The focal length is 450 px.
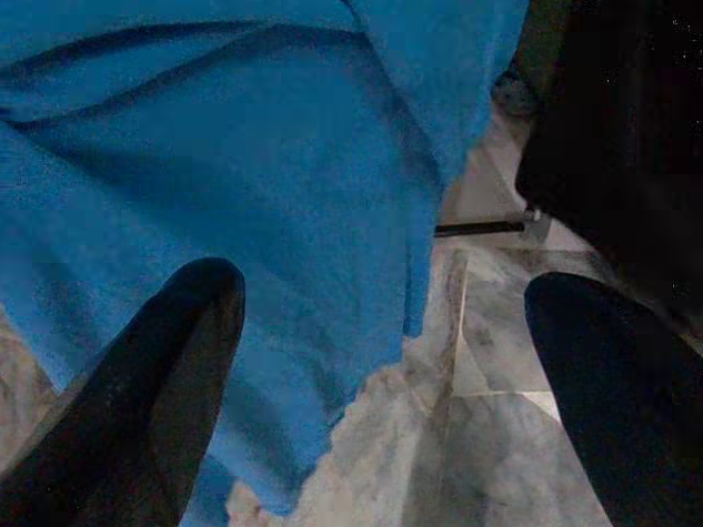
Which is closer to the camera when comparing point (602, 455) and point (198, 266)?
point (602, 455)

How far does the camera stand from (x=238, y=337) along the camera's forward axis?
100 mm

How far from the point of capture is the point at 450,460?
2.243 ft

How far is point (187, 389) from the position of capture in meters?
0.070

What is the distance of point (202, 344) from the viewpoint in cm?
7.6

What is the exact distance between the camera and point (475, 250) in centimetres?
89.4

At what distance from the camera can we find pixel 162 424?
63mm

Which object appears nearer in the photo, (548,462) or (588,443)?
(588,443)

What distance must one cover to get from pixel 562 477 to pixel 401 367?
0.289 m

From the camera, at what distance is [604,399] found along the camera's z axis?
0.073 metres

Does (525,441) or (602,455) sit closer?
(602,455)

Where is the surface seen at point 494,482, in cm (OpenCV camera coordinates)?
(21.3, 32.5, 66.9)

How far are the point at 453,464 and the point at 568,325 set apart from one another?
0.674 metres

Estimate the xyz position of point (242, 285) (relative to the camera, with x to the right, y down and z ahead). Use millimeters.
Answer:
(-24, 5, 100)

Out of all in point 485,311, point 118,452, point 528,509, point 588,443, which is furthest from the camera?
point 485,311

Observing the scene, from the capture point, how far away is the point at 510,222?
892 mm

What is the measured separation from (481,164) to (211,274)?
99.7 cm

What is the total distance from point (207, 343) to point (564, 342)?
6.6 centimetres

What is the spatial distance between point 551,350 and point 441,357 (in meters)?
0.707

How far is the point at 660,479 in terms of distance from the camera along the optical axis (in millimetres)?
61

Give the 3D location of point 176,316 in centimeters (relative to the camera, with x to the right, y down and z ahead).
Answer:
(-2.8, 0.9, 7.3)

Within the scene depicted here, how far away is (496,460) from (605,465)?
2.279ft

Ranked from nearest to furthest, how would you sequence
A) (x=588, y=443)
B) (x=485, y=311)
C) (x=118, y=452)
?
(x=118, y=452)
(x=588, y=443)
(x=485, y=311)
